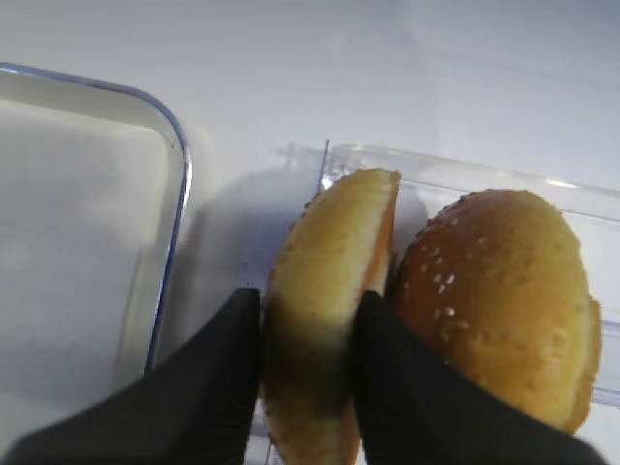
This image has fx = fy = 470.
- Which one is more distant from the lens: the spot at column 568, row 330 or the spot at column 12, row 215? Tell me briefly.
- The spot at column 12, row 215 sits farther back.
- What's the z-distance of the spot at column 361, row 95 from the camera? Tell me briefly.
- Depth: 20.4 cm.
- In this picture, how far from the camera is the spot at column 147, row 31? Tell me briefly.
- Its depth is about 20.6 cm.
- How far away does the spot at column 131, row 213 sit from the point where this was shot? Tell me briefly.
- It's about 20.5 cm away.
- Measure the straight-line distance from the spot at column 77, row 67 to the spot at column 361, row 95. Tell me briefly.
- Best guess: 12.3 cm.
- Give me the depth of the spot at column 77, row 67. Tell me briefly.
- It's about 20.7 cm away.
